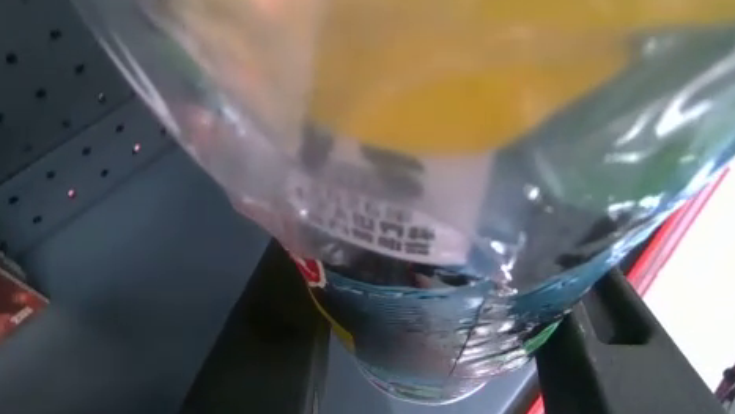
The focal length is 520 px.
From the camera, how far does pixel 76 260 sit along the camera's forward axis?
31.0 cm

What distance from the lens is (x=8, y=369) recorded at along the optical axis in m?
0.28

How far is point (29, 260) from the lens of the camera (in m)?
0.31

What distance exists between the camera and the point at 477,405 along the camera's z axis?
0.863 feet

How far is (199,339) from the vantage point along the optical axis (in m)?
0.30
